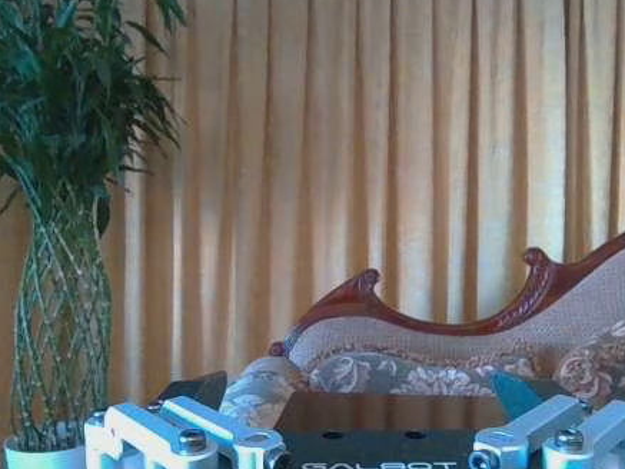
1. what is distance of the surface at (517, 186) to the camera
[a] 2.38 m [b] 4.32 m
[a] 2.38 m
2. Does the gap between the lens and the surface at (454, 275) exceed 3.2 m?
[a] No [b] Yes
[a] No
3. At what distance from the camera does the surface at (230, 189) appear?
[a] 1.19 m [b] 5.34 m [c] 2.52 m [d] 0.56 m
[c] 2.52 m
4. In this picture, how far from the camera is the surface at (442, 318)?
[a] 5.13 m [b] 2.41 m
[b] 2.41 m
5. Could you tell me how far apart the surface at (225, 192) and the surface at (454, 275) really are?
[a] 1.63 m [b] 2.49 m [c] 1.07 m
[c] 1.07 m
